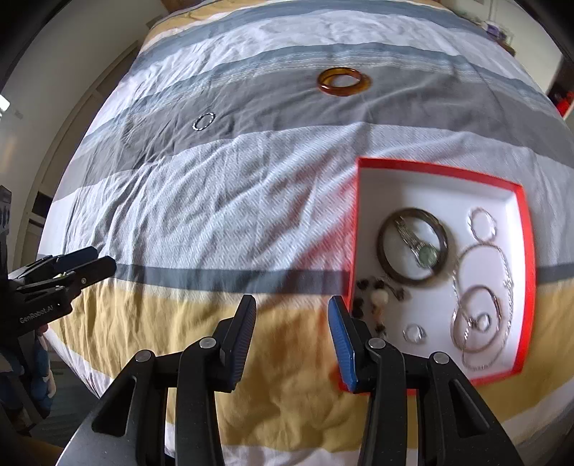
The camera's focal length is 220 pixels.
depth of the point at column 340, row 138
(in cm) -> About 23.5 cm.
Where along the depth axis is the point at column 224, row 291, counting from the camera? (in cm) -> About 21.4 cm.
Is the point at column 388, row 246 more distant from the camera than 15 cm? Yes or no? -> Yes.
How far into the scene is the point at column 324, row 144, counting from the camera? (in cm) -> About 23.6 cm.
Which has the larger distance to the camera, the point at column 229, row 378 or the point at column 238, row 138? -> The point at column 238, row 138.
So how far away from us is the point at column 196, row 247 in this picture? (in cm) -> About 23.5 cm.
I need the actual distance from the point at column 196, row 247 to the point at column 238, row 138, not the on-screen one. (in cm) -> About 15.4 cm.
